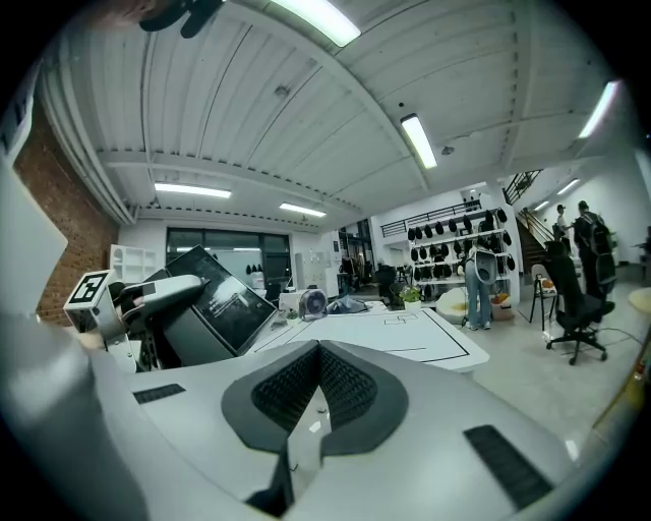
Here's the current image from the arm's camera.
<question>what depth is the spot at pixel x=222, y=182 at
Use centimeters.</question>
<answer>Around 238.2 centimeters.</answer>
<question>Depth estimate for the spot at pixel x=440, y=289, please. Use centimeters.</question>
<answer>286.4 centimeters or so.</answer>
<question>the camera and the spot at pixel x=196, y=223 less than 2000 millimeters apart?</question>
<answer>No.</answer>
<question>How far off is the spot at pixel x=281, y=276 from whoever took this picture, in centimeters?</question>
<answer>Depth: 493.4 centimeters.</answer>
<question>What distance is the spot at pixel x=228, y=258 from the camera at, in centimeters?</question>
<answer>It's about 392.8 centimeters away.</answer>
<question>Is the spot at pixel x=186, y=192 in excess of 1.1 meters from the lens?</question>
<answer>Yes.</answer>
